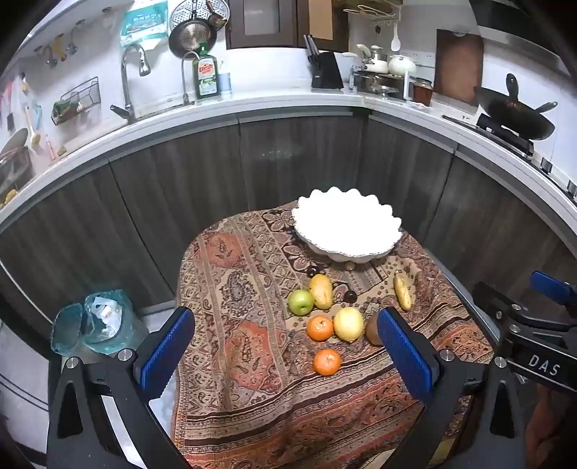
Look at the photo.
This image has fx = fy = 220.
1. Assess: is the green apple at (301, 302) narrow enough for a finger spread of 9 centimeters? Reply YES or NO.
YES
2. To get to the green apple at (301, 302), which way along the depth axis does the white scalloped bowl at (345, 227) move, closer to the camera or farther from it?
closer
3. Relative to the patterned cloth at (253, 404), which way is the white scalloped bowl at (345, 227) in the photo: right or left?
right
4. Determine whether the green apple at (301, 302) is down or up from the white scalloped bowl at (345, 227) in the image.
down
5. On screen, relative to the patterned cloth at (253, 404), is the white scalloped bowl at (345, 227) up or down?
up
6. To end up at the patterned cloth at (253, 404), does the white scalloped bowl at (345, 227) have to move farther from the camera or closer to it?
closer
